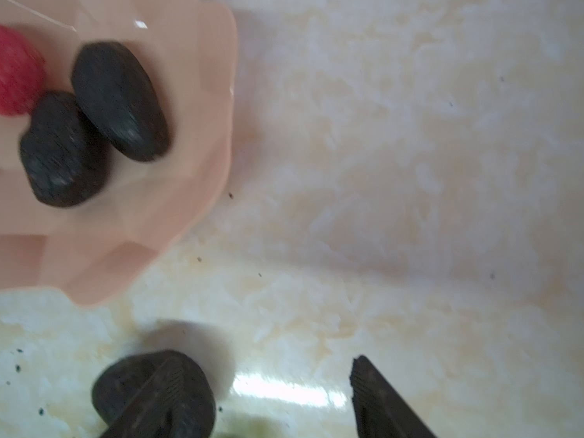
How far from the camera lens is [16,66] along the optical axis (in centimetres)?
16.5

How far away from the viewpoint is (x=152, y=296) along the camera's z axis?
8.20 inches

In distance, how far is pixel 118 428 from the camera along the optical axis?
59 mm

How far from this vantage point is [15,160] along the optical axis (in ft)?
0.641

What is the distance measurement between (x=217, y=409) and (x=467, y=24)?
0.354 metres

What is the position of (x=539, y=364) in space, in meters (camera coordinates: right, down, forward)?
(0.175, 0.097, 0.207)

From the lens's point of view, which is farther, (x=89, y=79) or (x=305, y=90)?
(x=305, y=90)

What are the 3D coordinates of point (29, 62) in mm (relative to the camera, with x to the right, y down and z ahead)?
(-190, -106, 171)

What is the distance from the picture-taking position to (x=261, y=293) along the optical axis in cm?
21.0

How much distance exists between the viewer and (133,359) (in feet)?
0.573

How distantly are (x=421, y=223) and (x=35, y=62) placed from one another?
0.312 meters

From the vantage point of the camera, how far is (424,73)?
8.98 inches

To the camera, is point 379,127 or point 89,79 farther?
point 379,127

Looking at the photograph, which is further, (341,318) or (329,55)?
(329,55)

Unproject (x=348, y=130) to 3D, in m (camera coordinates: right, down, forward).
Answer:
(0.045, -0.068, 0.223)

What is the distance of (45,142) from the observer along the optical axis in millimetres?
166

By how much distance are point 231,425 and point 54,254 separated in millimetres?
180

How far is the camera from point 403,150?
0.222 meters

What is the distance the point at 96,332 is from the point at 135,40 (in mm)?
231

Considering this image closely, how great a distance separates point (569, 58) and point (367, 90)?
0.153 metres

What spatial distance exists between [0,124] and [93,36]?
0.335ft
